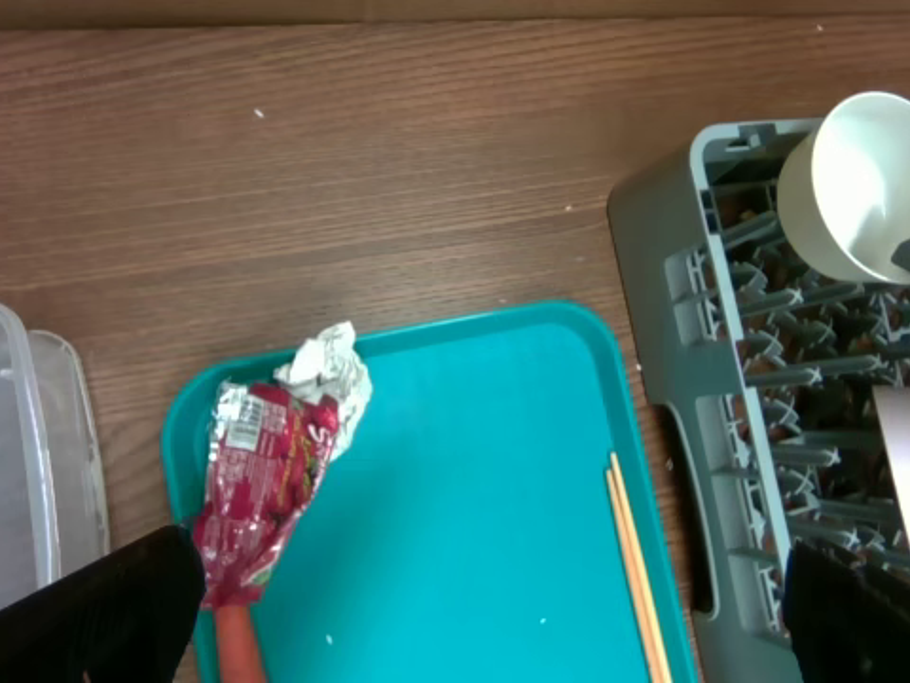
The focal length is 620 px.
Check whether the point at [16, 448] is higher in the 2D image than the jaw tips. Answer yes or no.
Yes.
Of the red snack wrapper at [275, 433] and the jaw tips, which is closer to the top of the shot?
The red snack wrapper at [275, 433] is closer to the top edge than the jaw tips.
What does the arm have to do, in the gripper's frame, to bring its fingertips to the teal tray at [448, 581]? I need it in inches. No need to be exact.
It's 1 in left, 10 in down and 9 in forward in the gripper's frame.
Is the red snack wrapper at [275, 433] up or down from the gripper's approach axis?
It's down.
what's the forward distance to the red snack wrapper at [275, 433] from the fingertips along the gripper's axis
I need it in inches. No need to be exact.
9 in from the fingertips.
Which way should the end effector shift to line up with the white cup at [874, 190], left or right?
Pretty sure it's right.
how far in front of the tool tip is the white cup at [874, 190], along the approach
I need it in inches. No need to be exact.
Something like 13 in.
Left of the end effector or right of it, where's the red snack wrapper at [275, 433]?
Left, I think.
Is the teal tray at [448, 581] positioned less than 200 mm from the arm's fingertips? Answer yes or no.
no
